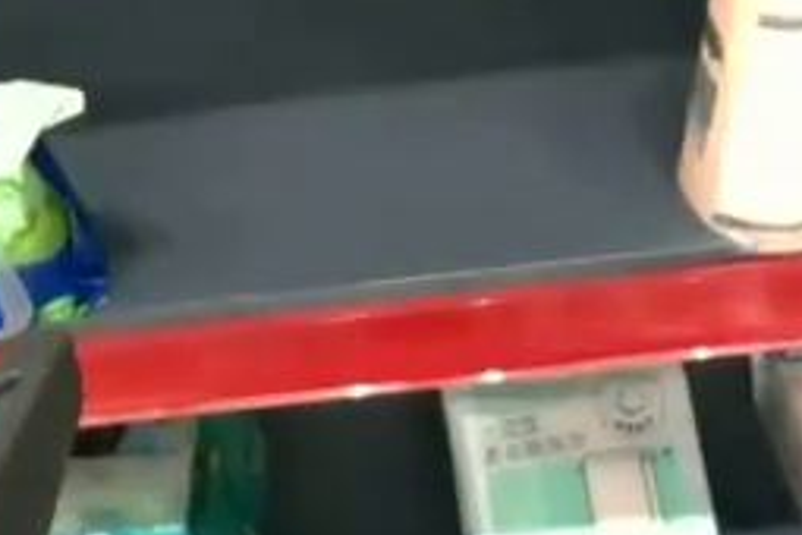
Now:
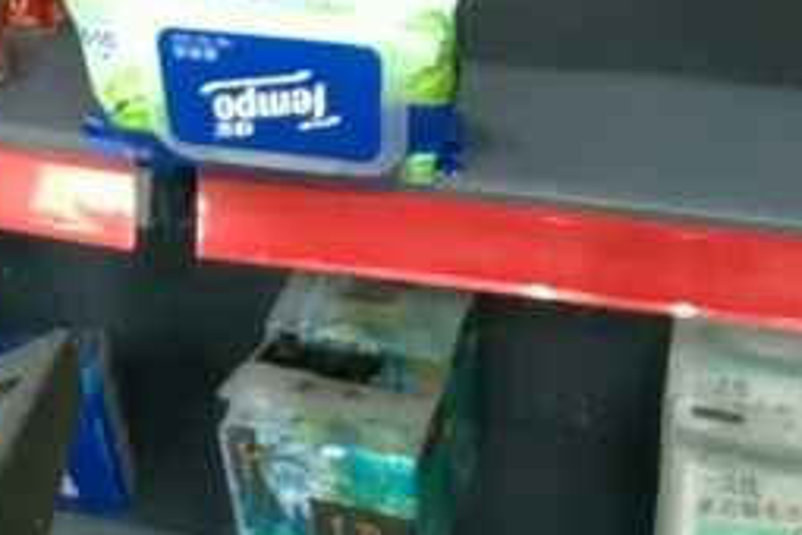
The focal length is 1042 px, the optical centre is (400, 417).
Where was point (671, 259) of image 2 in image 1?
[350, 344]
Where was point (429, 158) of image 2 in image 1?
[65, 302]
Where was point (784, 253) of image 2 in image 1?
[461, 312]
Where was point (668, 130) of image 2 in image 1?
[324, 175]
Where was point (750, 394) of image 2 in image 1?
hidden
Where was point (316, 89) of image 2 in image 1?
out of view
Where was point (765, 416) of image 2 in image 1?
hidden
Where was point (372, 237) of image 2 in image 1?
hidden
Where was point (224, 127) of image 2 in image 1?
out of view
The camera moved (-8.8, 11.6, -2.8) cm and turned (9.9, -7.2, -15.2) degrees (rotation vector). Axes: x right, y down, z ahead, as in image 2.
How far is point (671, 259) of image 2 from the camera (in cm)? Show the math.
In image 1: (350, 344)
Lens distortion: small
Corrected for the turn = (350, 344) rotated by (-9.9, 7.2, 15.2) degrees = (477, 529)
Disparity in y = 529 - 259 = 270 px
Pixels from centre = 529 - 417 = 112 px
Depth = (focal length · move down - pixels from centre · move ahead) / disparity = (1042 · 11.6 - 112 · (-2.8)) / 270 = (12087.2 - (-313.6)) / 270 = 12400.8 / 270 = 45.9 cm
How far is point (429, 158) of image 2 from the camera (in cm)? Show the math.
In image 1: (65, 302)
Lens distortion: small
Corrected for the turn = (65, 302) rotated by (-9.9, 7.2, 15.2) degrees = (223, 418)
Disparity in y = 418 - 158 = 260 px
Pixels from centre = 418 - 417 = 1 px
Depth = (focal length · move down - pixels from centre · move ahead) / disparity = (1042 · 11.6 - 1 · (-2.8)) / 260 = (12087.2 - (-2.8)) / 260 = 12090 / 260 = 46.5 cm
